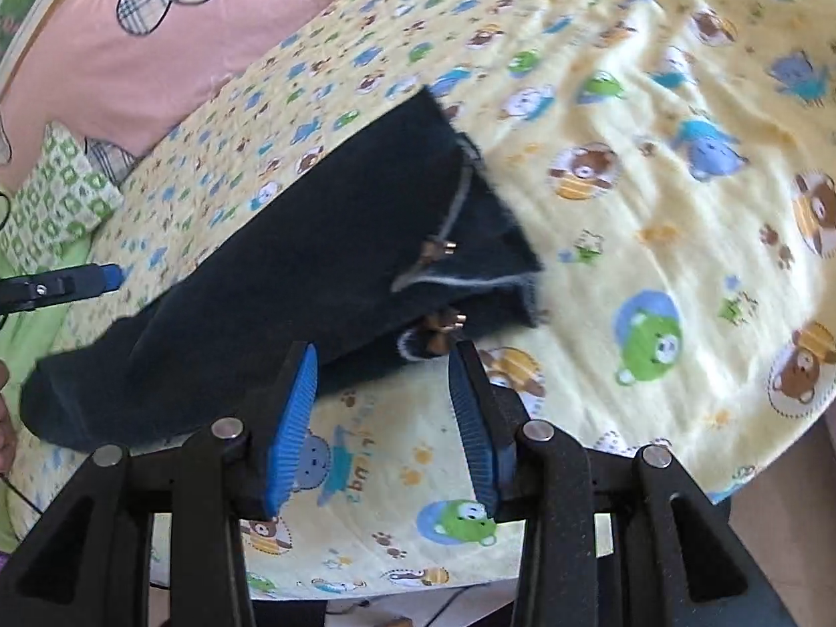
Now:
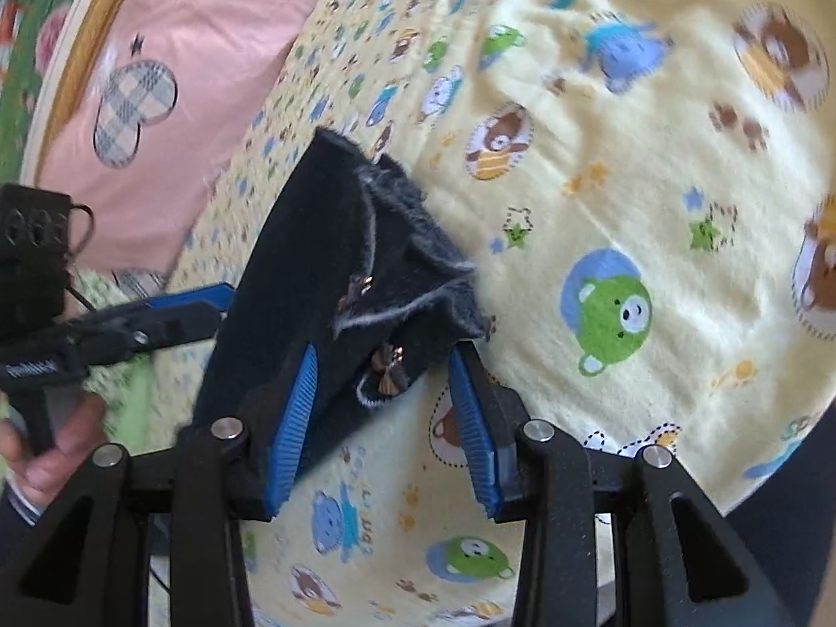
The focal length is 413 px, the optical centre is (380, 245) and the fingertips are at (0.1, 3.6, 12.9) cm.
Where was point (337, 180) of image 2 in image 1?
[431, 141]
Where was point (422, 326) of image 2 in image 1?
[490, 302]
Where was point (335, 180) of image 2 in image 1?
[429, 140]
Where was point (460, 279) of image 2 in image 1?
[535, 274]
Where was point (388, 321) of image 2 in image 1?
[469, 288]
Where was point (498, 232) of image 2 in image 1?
[568, 246]
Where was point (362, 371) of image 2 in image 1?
[408, 327]
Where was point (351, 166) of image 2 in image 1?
[452, 135]
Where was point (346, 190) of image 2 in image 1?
[438, 153]
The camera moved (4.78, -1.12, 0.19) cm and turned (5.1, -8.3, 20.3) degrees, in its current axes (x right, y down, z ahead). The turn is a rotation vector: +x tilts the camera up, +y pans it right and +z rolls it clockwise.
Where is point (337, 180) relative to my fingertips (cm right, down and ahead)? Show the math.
Match in image 1: (431, 141)
Lens distortion: small
Corrected for the turn = (431, 141) rotated by (-5.1, 8.3, -20.3) degrees = (457, 155)
Parallax in x = 457 - 337 = 120 px
Pixels from centre = 457 - 380 = 77 px
Depth = (focal length * move right - pixels from centre * move ahead) / parallax = (413 * 4.78 - 77 * 0.19) / 120 = (1974.14 - 14.63) / 120 = 1959.51 / 120 = 16.3 cm
Right of the camera = (x - centre x) * depth / focal length = (337 - 380) * 16.3 / 413 = -1.7 cm
Down from the camera = (y - centre y) * depth / focal length = (180 - 245) * 16.3 / 413 = -2.6 cm
Offset = (right, down, depth) - fingertips = (-1.7, -2.6, 16.3) - (0.1, 3.6, 12.9) = (-1.8, -6.2, 3.4) cm
Between the fingers? no
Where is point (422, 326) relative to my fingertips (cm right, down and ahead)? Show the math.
Match in image 1: (490, 302)
Lens distortion: small
Corrected for the turn = (490, 302) rotated by (-5.1, 8.3, -20.3) degrees = (579, 288)
Parallax in x = 579 - 422 = 157 px
Pixels from centre = 579 - 380 = 199 px
Depth = (focal length * move right - pixels from centre * move ahead) / parallax = (413 * 4.78 - 199 * 0.19) / 157 = (1974.14 - 37.81) / 157 = 1936.33 / 157 = 12.3 cm
Right of the camera = (x - centre x) * depth / focal length = (422 - 380) * 12.3 / 413 = 1.3 cm
Down from the camera = (y - centre y) * depth / focal length = (326 - 245) * 12.3 / 413 = 2.4 cm
Offset = (right, down, depth) - fingertips = (1.3, 2.4, 12.3) - (0.1, 3.6, 12.9) = (1.2, -1.2, -0.6) cm
Between the fingers? maybe
